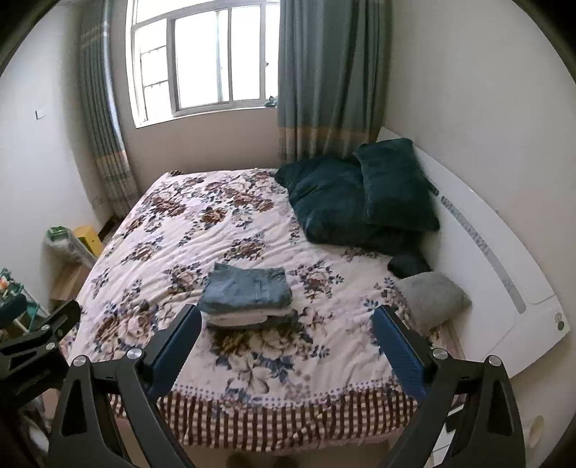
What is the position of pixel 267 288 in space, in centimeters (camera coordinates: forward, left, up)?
(76.5, 6.3, -15.2)

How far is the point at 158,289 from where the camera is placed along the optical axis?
33.32 inches

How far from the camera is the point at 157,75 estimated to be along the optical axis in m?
1.404

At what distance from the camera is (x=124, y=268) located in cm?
91.7

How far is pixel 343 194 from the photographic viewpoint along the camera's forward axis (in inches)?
42.09

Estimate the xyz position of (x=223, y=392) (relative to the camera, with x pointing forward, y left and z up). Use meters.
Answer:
(0.564, 0.194, -0.463)

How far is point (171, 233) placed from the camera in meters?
1.132

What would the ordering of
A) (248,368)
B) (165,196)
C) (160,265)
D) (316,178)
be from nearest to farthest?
1. (248,368)
2. (160,265)
3. (316,178)
4. (165,196)

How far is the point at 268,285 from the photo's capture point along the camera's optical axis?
77.5 centimetres

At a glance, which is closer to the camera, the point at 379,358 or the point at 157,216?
the point at 379,358

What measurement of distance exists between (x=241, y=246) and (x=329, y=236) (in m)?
0.429

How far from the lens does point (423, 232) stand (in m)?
1.044

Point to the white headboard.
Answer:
[497,270]

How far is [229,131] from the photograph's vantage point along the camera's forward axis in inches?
67.91

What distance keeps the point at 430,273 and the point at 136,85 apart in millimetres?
2731

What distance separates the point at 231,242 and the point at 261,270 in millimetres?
330

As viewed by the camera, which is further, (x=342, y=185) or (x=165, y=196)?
(x=165, y=196)

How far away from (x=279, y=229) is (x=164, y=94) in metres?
1.858
